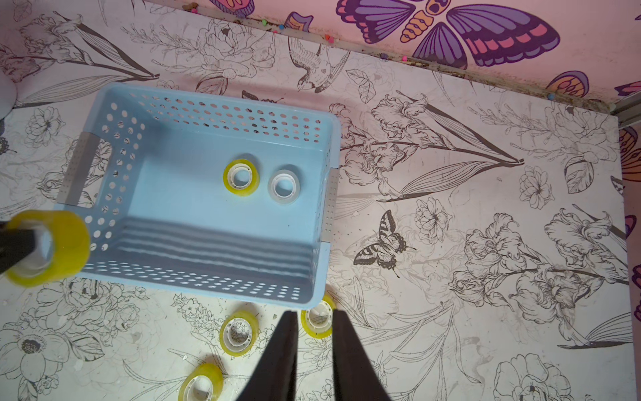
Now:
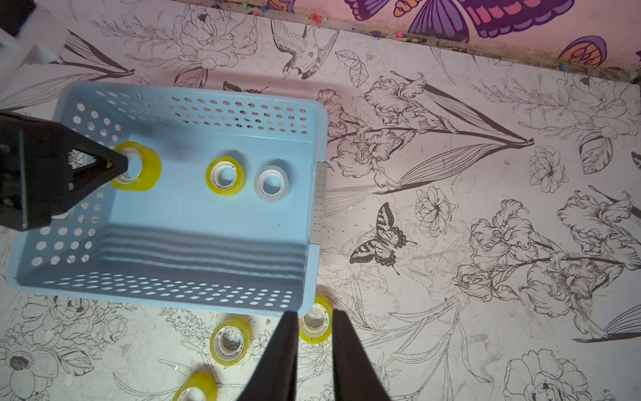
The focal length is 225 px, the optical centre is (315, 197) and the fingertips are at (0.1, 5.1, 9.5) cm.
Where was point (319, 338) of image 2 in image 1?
[323, 334]
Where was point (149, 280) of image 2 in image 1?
[165, 270]
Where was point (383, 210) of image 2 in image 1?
[385, 216]
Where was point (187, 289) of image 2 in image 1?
[203, 280]
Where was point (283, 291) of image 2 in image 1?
[291, 287]
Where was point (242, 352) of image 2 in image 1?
[249, 344]
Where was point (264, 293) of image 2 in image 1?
[275, 288]
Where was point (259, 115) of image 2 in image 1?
[276, 123]
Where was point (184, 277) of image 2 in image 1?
[197, 270]
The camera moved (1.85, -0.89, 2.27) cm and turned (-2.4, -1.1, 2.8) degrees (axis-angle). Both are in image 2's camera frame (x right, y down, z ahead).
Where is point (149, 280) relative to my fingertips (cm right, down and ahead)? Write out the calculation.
In image 1: (165, 270)
Lens distortion: small
With the camera's turn undone = (165, 270) rotated by (2.4, 1.1, -2.8) degrees = (176, 266)
Disparity in x = 176 - 149 = 27 px
Pixels from centre = 176 - 315 = -139 px
Depth = (focal length × move right - pixels from centre × move ahead) / disparity = (225 × 1.85 - (-139) × 2.27) / 27 = (416.25 - (-315.53)) / 27 = 731.78 / 27 = 27.1 cm
Right of the camera ≈ -20.1 cm
Down from the camera ≈ 9.3 cm
Offset = (right, down, depth) - fingertips = (-20.1, 9.3, 27.1) - (0.1, 5.1, 9.5) = (-20.2, 4.2, 17.6) cm
If I closed now, would that point be between the fingertips? no
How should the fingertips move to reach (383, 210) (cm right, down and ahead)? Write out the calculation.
In image 1: (385, 216)
Lens distortion: small
With the camera's turn undone = (385, 216) rotated by (2.4, 1.1, -2.8) degrees = (390, 203)
Disparity in x = 390 - 383 = 7 px, too small to triangulate
Estimated depth ≈ 31.2 cm
Right of the camera ≈ 9.4 cm
Down from the camera ≈ 1.6 cm
Offset = (right, down, depth) - fingertips = (9.4, 1.6, 31.2) - (0.1, 5.1, 9.5) = (9.3, -3.5, 21.7) cm
If I closed now, would that point be between the fingertips? no
